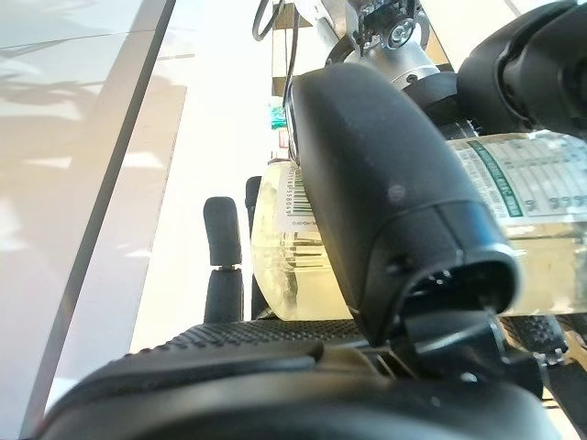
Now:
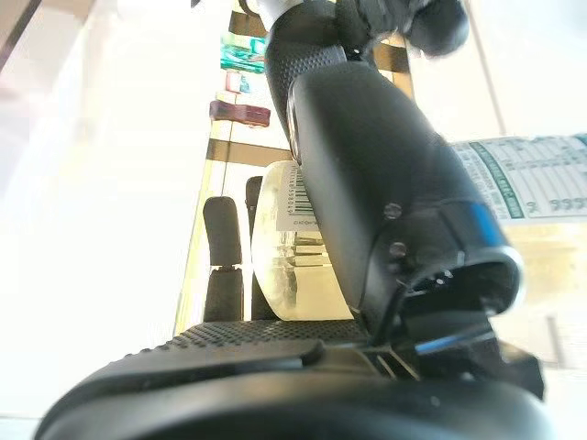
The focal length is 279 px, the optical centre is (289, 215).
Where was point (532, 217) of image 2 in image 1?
moved
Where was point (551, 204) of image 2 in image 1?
moved
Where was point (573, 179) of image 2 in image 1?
moved
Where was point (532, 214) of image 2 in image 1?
moved
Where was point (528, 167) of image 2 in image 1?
moved
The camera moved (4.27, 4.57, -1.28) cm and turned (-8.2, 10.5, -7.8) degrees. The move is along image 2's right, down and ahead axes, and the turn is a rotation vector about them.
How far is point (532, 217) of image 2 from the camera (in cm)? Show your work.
Same point in image 1: it moved, so can't triangulate
Estimated depth: about 7.7 cm
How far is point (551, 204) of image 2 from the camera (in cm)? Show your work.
Same point in image 1: it moved, so can't triangulate
Estimated depth: about 7.7 cm
